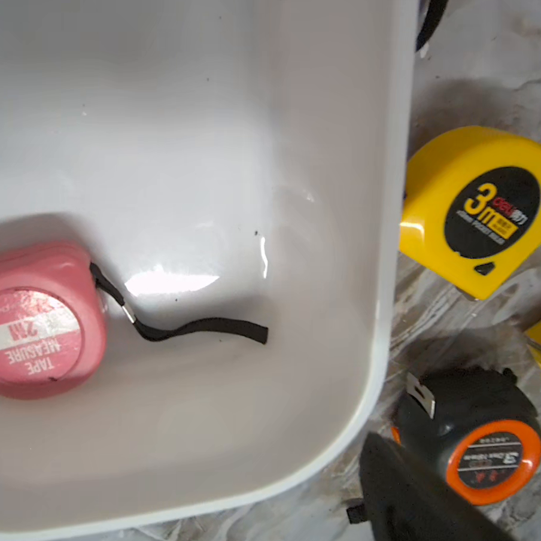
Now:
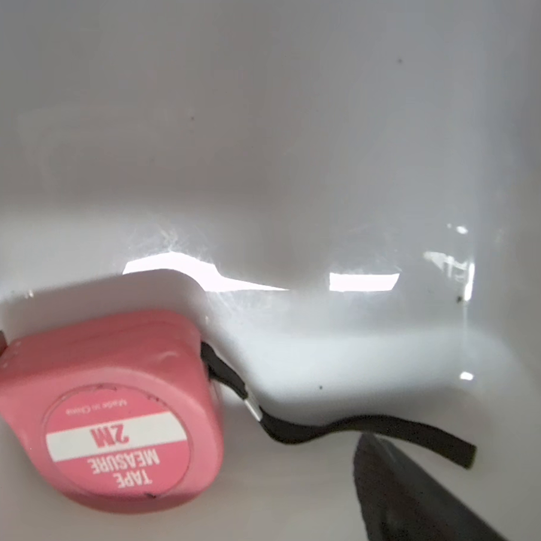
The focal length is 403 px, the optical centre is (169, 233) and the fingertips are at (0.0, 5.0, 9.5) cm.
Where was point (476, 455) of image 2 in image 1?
[269, 334]
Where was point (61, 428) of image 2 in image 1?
out of view
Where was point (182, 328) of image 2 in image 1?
[76, 250]
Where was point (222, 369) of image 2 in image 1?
[106, 283]
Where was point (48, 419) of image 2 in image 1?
out of view
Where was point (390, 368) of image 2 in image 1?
[219, 283]
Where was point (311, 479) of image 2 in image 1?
[170, 368]
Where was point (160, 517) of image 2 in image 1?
[61, 399]
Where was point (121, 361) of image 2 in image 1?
[30, 270]
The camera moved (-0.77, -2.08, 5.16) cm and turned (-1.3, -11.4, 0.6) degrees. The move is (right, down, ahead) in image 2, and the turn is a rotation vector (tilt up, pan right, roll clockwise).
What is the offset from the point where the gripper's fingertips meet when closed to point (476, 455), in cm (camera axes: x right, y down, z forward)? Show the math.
In image 1: (269, 334)
Lens distortion: small
Corrected for the turn = (269, 334) rotated by (1.3, 11.4, -0.6) degrees = (360, 330)
Disparity in y = 330 − 455 = -125 px
Pixels from centre = 330 − 233 = 97 px
Depth = (focal length × move down − pixels from centre × move ahead) ÷ disparity = (403 × (-2.08) − 97 × 5.16) ÷ (-125) = (-838.24 − 500.52) ÷ (-125) = -1338.76 ÷ (-125) = 10.7 cm
Right of the camera ≈ 8.2 cm
Down from the camera ≈ 5.5 cm
Offset = (right, down, depth) − fingertips = (8.2, 5.5, 10.7) − (0.0, 5.0, 9.5) = (8.2, 0.5, 1.2) cm
Between the fingers? no
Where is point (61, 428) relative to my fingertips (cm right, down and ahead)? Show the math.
In image 1: out of view, so can't triangulate
Depth ≈ 11.2 cm
Right of the camera ≈ -3.0 cm
Down from the camera ≈ 5.0 cm
Offset = (right, down, depth) − fingertips = (-3.0, 5.0, 11.2) − (0.0, 5.0, 9.5) = (-3.0, 0.0, 1.7) cm
Between the fingers? maybe
